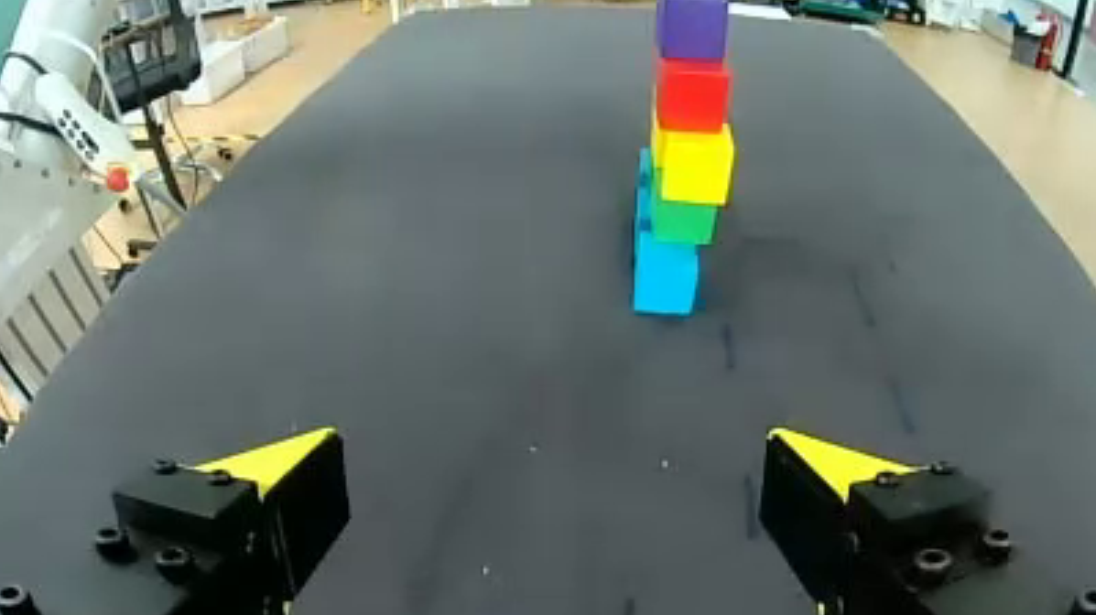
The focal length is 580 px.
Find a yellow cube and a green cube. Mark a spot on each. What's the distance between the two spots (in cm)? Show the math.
Yellow cube: at (696, 160), depth ≈ 25.9 cm
Green cube: at (677, 221), depth ≈ 27.2 cm
Offset in the image plane ≈ 2.8 cm
Depth offset = 27.2 - 25.9 = 1.3 cm
Distance = √(offset in the image plane² + depth offset²) = √(2.8² + 1.3²) = 3.1 cm
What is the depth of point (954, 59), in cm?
316.6
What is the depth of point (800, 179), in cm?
40.2
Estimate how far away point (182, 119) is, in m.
2.454
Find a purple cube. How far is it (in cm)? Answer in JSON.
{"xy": [688, 9], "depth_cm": 24.2}
